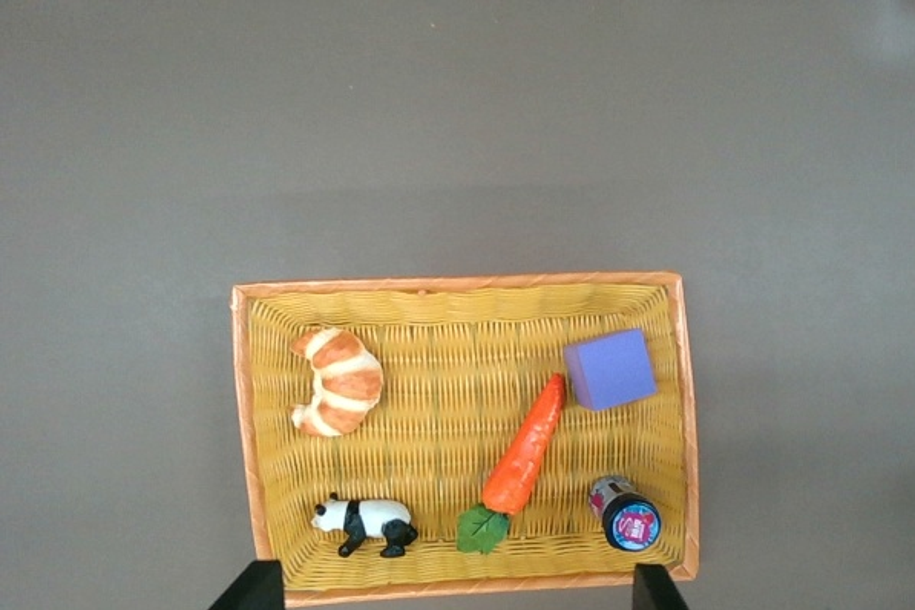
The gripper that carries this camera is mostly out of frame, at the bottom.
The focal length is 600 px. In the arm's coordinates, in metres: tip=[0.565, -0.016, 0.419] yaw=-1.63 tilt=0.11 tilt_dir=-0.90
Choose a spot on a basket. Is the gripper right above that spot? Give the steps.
Basket: at (468, 348)
Spot straight below the gripper: (452, 431)
Gap right in the image ≈ 0.016 m
Gap up in the image ≈ 0.080 m
Image right, in the arm's axes = (cos(yaw), sin(yaw)) = (cos(-1.63), sin(-1.63)) = (-0.059, -0.998)
Image up, in the arm's axes = (-sin(yaw), cos(yaw)) = (0.998, -0.059)
Move = gap right * image right + gap up * image up = 0.016 * (-0.059, -0.998) + 0.080 * (0.998, -0.059) = (0.079, -0.021) m
New position = tip + move = (0.565, -0.016) + (0.079, -0.021) = (0.644, -0.037) m
Length of the move = sqrt(0.079^2 + (-0.021)^2) = 0.082 m
Lined up (within 0.02 m)? 0.082 >= 0.02, so no
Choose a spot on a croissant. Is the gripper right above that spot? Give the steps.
Croissant: at (348, 382)
Spot straight below the gripper: (452, 431)
Gap right in the image ≈ -0.090 m
Gap up in the image ≈ 0.052 m
Image right, in the arm's axes = (cos(yaw), sin(yaw)) = (cos(-1.63), sin(-1.63)) = (-0.059, -0.998)
Image up, in the arm's axes = (-sin(yaw), cos(yaw)) = (0.998, -0.059)
Move = gap right * image right + gap up * image up = -0.090 * (-0.059, -0.998) + 0.052 * (0.998, -0.059) = (0.057, 0.087) m
New position = tip + move = (0.565, -0.016) + (0.057, 0.087) = (0.622, 0.071) m
Length of the move = sqrt(0.057^2 + 0.087^2) = 0.104 m
Lined up (within 0.02 m)? 0.104 >= 0.02, so no
